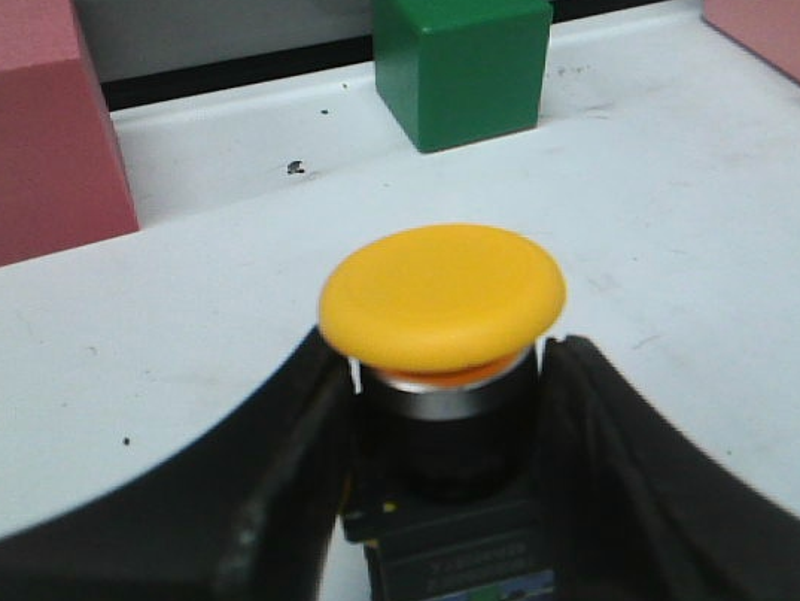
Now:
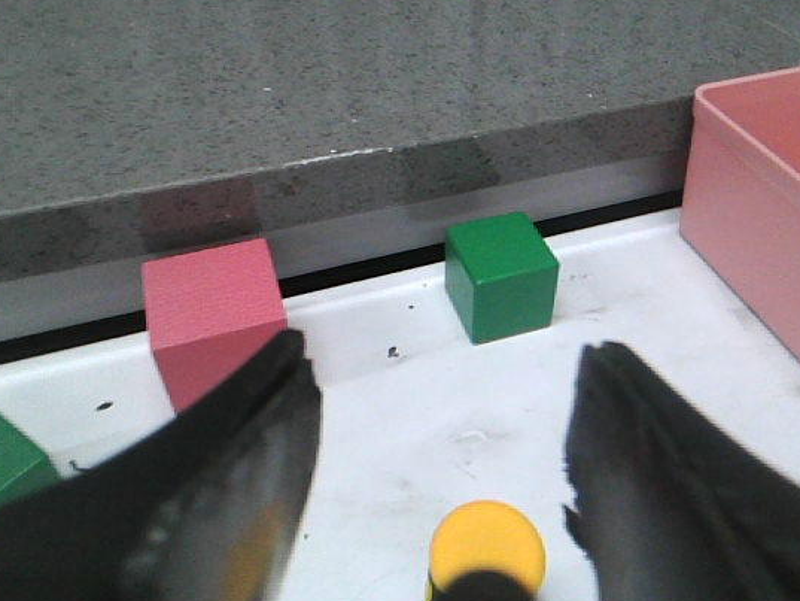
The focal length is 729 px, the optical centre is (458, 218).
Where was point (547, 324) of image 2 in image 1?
[531, 125]
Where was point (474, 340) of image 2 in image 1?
[422, 148]
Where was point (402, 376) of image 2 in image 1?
[310, 197]
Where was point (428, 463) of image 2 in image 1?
hidden
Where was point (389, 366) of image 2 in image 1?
[289, 185]
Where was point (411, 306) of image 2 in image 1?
[325, 111]
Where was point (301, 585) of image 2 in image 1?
hidden
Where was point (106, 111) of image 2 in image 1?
out of view
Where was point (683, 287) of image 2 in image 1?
[719, 76]
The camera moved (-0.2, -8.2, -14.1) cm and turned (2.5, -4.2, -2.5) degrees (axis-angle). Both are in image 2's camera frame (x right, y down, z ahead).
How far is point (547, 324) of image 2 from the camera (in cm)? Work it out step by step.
Same point in image 1: (531, 125)
Lens distortion: small
Corrected for the turn = (531, 125) rotated by (-2.5, 4.2, 2.5) degrees = (588, 161)
Parallax in y = 161 - 324 = -163 px
Pixels from centre = 161 - 218 = -57 px
Depth = (focal length * move down - pixels from centre * move ahead) / parallax = (729 * (-8.2) - (-57) * (-14.1)) / (-163) = (-5977.8 - 803.7) / (-163) = -6781.5 / (-163) = 41.6 cm
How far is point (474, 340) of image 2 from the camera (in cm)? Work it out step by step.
Same point in image 1: (422, 148)
Lens distortion: small
Corrected for the turn = (422, 148) rotated by (-2.5, 4.2, 2.5) degrees = (478, 180)
Parallax in y = 180 - 340 = -160 px
Pixels from centre = 180 - 218 = -38 px
Depth = (focal length * move down - pixels from centre * move ahead) / parallax = (729 * (-8.2) - (-38) * (-14.1)) / (-160) = (-5977.8 - 535.8) / (-160) = -6513.6 / (-160) = 40.7 cm
